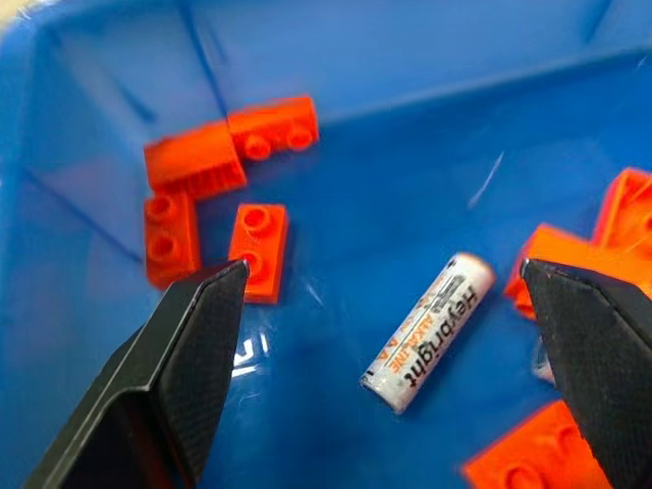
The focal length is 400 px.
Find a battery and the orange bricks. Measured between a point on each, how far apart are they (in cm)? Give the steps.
Battery: at (428, 330), depth ≈ 11.8 cm
Orange bricks: at (260, 250), depth ≈ 13.4 cm
Gap across the image ≈ 5.7 cm
Depth gap = 13.4 - 11.8 = 1.6 cm
Straight-line distance = sqrt(gap across the image^2 + depth gap^2) = sqrt(5.7^2 + 1.6^2) = 5.9 cm
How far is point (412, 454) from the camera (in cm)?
11.0
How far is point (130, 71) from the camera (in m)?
0.130
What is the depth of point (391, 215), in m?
0.146
